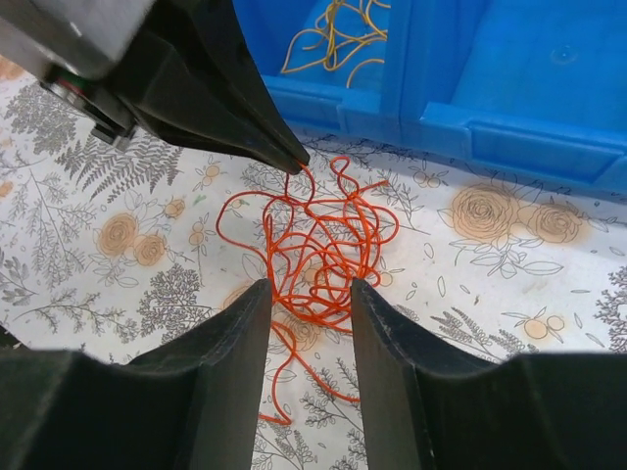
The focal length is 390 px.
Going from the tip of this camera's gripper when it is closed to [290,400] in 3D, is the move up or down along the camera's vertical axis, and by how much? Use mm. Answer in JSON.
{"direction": "down", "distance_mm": 81}

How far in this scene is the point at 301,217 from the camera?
28.3cm

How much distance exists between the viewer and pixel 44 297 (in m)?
0.326

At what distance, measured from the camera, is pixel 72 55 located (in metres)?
0.113

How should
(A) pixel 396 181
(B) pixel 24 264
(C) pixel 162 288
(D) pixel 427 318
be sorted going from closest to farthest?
(D) pixel 427 318 → (A) pixel 396 181 → (C) pixel 162 288 → (B) pixel 24 264

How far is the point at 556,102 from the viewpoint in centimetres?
25.8

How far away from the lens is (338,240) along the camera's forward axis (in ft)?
0.881

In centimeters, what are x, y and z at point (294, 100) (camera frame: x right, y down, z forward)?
(-1.3, -9.5, 26.3)

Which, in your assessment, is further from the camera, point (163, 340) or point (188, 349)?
point (163, 340)

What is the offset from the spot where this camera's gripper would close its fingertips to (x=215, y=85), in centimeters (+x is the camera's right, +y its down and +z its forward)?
(-3.9, -8.1, 0.6)

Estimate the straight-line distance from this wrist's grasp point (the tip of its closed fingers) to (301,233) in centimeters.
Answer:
13.2

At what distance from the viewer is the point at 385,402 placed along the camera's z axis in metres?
0.077

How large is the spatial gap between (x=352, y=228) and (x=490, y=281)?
9.4cm

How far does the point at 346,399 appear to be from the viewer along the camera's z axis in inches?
9.00

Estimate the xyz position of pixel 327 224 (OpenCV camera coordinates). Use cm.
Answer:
(1.0, -1.0, 27.5)

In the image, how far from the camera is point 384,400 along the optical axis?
7.8 cm

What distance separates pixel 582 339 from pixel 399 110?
162 mm

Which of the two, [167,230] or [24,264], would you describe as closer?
[167,230]

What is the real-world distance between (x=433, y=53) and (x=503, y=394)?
0.208 metres

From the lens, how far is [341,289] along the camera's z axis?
9.97 inches

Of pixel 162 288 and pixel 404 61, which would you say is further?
pixel 162 288

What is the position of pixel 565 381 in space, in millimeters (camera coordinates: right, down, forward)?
(21, 12, 32)

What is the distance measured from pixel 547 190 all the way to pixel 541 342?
0.312 feet

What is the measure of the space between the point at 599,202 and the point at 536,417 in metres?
0.254

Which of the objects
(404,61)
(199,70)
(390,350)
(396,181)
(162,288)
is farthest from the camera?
(162,288)

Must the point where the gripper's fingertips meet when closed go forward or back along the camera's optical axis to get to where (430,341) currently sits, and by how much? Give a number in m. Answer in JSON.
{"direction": "back", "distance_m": 0.063}

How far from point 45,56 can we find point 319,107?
0.551ft
